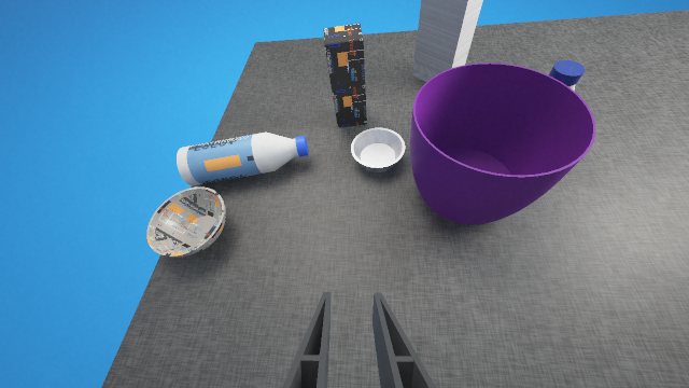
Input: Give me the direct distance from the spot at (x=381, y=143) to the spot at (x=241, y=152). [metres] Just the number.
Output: 0.209
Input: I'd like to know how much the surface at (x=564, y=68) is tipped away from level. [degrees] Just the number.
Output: 1
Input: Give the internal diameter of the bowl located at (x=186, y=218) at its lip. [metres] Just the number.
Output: 0.093
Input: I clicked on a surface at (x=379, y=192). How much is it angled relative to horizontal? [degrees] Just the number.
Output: 0
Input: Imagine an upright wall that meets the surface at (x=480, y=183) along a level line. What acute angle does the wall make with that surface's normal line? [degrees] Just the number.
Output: 89
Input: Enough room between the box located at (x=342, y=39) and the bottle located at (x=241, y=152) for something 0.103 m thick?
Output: Nope
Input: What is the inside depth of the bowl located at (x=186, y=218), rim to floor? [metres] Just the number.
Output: 0.036
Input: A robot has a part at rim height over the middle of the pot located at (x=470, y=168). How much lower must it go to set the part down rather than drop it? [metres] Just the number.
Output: 0.122
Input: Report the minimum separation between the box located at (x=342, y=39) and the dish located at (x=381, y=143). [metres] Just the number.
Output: 0.036
